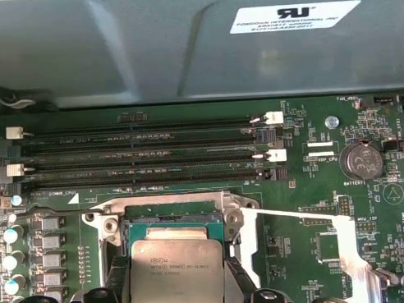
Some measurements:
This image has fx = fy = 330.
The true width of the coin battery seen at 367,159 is 2 cm.
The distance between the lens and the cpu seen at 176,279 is 15 cm.
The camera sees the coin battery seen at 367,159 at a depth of 18 cm.
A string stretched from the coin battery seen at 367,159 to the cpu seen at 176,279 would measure 13 cm.
